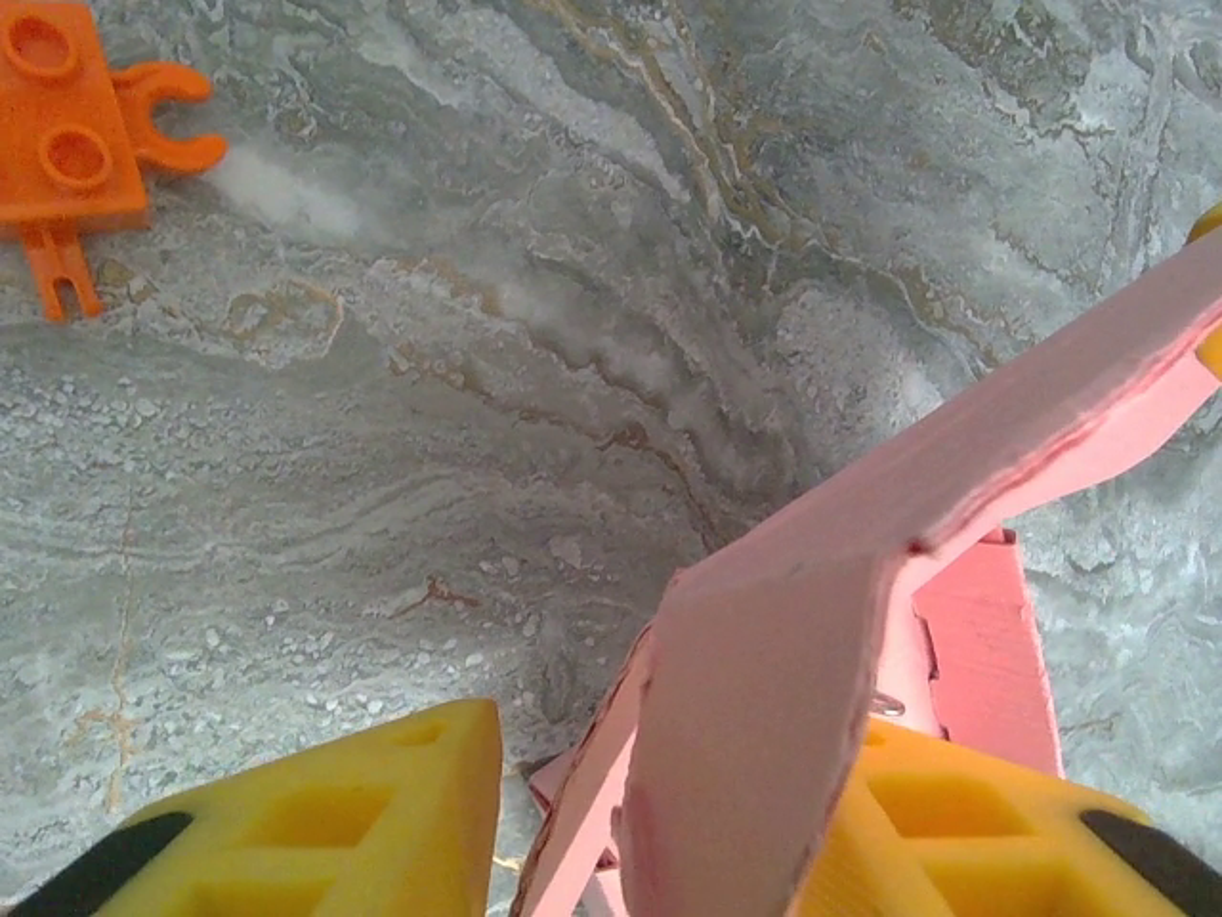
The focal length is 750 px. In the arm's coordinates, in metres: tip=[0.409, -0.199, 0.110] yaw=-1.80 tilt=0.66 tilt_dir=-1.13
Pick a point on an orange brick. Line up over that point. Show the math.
Orange brick: at (77, 144)
Where the gripper would land: (422, 592)
Offset right in the image ≈ -0.061 m
Offset up in the image ≈ 0.083 m
Image right, in the arm's axes = (cos(yaw), sin(yaw)) = (cos(-1.80), sin(-1.80)) = (-0.227, -0.974)
Image up, in the arm's axes = (-sin(yaw), cos(yaw)) = (0.974, -0.227)
Move = offset right × image right + offset up × image up = -0.061 × (-0.227, -0.974) + 0.083 × (0.974, -0.227) = (0.095, 0.041) m
Target = tip + move = (0.409, -0.199) + (0.095, 0.041) = (0.504, -0.158) m
Distance to move = √(0.095² + 0.041²) = 0.103 m
Lined up before the move (within 0.02 m)? 0.103 ≥ 0.02, so no
